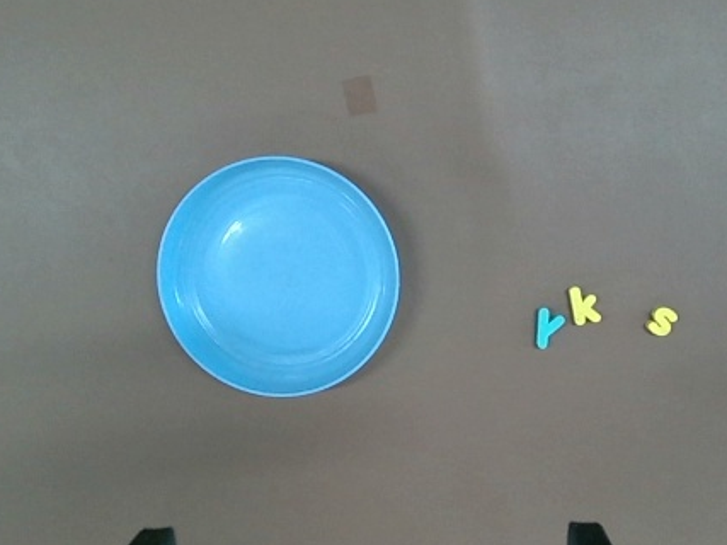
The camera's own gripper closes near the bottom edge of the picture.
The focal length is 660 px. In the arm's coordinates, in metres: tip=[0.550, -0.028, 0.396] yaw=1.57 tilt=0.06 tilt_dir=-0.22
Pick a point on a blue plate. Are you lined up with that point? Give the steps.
Blue plate: pixel (278, 254)
Going straight down, the gripper lands at: (411, 292)
Error right in the picture ~ -0.112 m
Error up in the picture ~ 0.035 m
Picture right, in the arm's axes = (cos(yaw), sin(yaw)) = (cos(1.57), sin(1.57)) = (0.001, 1.000)
Picture up, in the arm's axes = (-sin(yaw), cos(yaw)) = (-1.000, 0.001)
Move = error right * picture right + error up * picture up = -0.112 * (0.001, 1.000) + 0.035 * (-1.000, 0.001) = (-0.035, -0.112) m
New position = tip + move = (0.550, -0.028) + (-0.035, -0.112) = (0.515, -0.140) m
Distance to move = sqrt((-0.035)**2 + (-0.112)**2) = 0.117 m
Lined up (within 0.02 m)? 0.117 >= 0.02, so no
